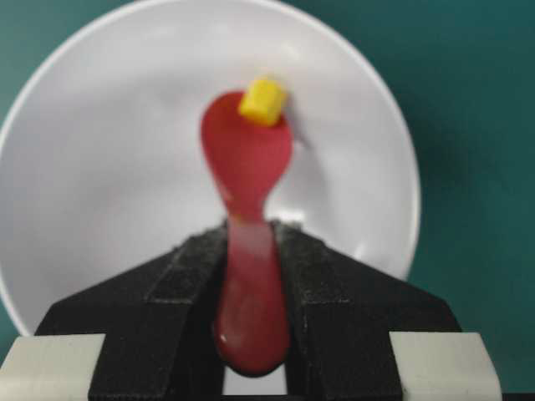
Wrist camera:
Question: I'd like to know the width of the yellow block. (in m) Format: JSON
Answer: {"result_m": 0.016}

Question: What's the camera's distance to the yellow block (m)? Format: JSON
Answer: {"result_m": 0.209}

